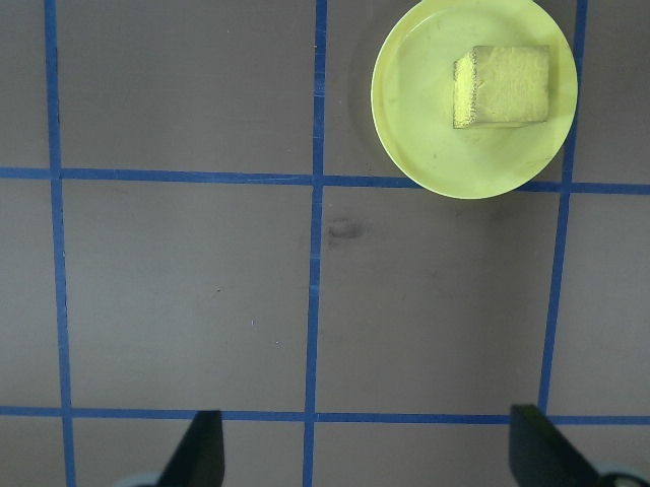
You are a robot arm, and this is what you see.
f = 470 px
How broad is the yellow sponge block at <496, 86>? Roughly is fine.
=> 8 cm.
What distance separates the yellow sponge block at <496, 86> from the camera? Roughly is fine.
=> 38 cm.
